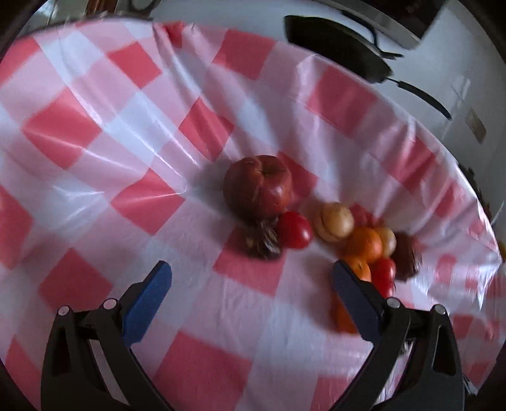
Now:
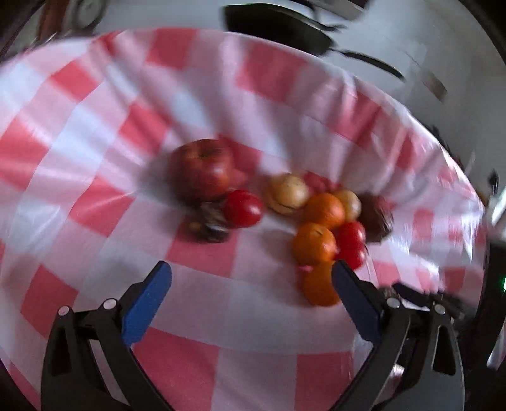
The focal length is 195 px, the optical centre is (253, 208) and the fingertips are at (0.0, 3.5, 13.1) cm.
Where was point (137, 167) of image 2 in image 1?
[193, 168]
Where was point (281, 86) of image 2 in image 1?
[349, 117]
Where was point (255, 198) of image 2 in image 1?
[307, 223]
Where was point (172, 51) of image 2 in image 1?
[245, 57]
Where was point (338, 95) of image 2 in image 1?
[399, 138]
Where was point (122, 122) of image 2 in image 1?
[182, 119]
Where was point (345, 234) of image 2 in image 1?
[379, 269]
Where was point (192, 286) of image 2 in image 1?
[236, 300]
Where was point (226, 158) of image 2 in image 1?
[287, 180]
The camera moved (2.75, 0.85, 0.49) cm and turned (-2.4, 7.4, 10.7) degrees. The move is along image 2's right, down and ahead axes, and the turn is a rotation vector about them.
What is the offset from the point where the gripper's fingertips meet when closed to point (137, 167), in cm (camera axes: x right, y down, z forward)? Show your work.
In image 1: (193, 168)
Lens distortion: too large to triangulate
Depth ≈ 17.4 cm
Right of the camera ≈ -12.0 cm
Down from the camera ≈ -4.3 cm
From the fingertips = (right, down, depth) − fingertips = (-12.0, -4.3, 17.4) − (0.0, 3.5, 13.1) = (-12.0, -7.8, 4.3) cm
Is that point where the fingertips would close? no
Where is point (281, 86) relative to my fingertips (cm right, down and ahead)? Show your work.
In image 1: (349, 117)
Lens distortion: too large to triangulate
Depth ≈ 16.1 cm
Right of the camera ≈ 2.8 cm
Down from the camera ≈ -11.9 cm
From the fingertips = (right, down, depth) − fingertips = (2.8, -11.9, 16.1) − (0.0, 3.5, 13.1) = (2.8, -15.4, 3.0) cm
Is that point where the fingertips would close? no
